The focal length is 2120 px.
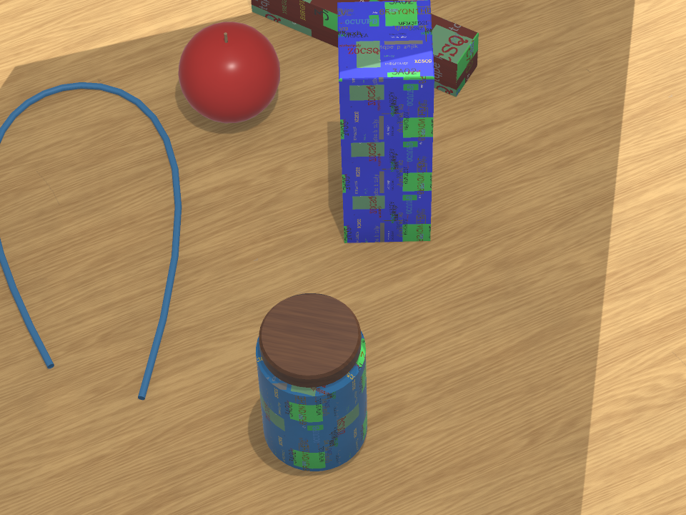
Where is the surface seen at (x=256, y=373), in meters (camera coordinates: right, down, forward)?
(-0.066, 0.090, 1.634)

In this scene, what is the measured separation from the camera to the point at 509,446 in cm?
159.2

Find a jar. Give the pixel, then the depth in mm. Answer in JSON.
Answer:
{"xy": [312, 382], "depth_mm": 1479}

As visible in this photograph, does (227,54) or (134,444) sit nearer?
(134,444)

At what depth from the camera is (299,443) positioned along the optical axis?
5.068ft

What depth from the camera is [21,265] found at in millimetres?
1696

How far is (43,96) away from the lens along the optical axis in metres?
1.791

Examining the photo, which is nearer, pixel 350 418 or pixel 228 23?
pixel 350 418

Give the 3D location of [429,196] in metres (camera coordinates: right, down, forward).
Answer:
(0.067, -0.048, 1.651)

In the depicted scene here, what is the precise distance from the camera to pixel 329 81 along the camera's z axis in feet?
5.900

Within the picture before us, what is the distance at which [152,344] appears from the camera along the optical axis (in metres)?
1.646

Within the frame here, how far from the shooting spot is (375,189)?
1643 millimetres

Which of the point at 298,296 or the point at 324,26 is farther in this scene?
the point at 324,26

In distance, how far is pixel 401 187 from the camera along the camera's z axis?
164.1 cm

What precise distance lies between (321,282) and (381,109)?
18.1 centimetres

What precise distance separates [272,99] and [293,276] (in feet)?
0.537

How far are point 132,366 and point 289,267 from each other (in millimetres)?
151

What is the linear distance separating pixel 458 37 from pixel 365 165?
7.94 inches
